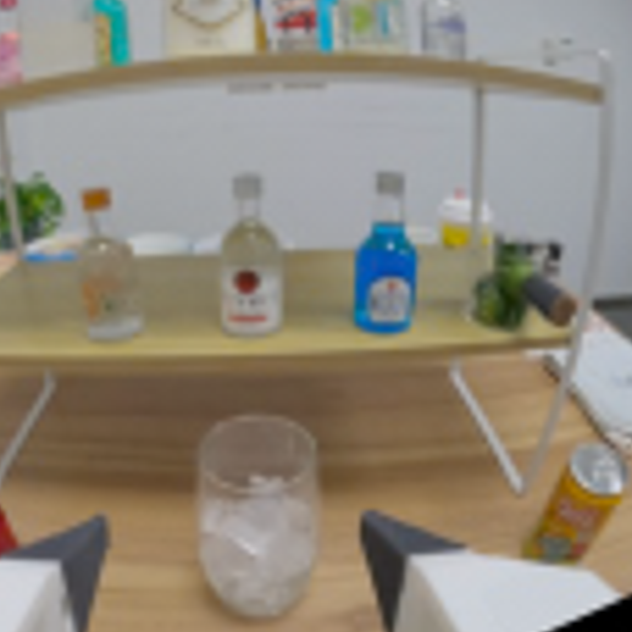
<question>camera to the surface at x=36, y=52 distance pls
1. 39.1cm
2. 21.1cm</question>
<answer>2</answer>
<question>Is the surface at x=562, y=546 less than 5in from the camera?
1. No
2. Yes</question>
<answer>1</answer>
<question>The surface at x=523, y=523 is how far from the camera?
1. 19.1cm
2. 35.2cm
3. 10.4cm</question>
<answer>2</answer>
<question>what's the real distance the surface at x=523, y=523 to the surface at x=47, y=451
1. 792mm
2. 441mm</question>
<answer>2</answer>
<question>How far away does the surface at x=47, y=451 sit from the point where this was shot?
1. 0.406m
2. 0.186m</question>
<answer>1</answer>
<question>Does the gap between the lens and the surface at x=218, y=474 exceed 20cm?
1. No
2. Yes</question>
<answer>2</answer>
